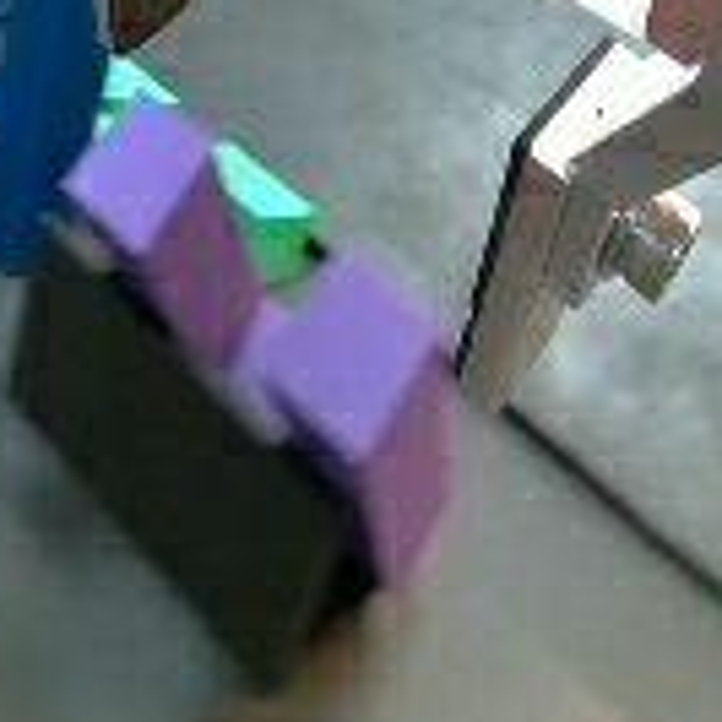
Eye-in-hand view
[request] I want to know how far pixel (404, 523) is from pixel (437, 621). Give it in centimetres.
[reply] 6.0
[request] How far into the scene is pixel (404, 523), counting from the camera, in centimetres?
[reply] 24.2
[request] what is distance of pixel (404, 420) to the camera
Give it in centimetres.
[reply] 20.0
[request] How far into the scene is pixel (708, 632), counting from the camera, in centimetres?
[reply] 37.5
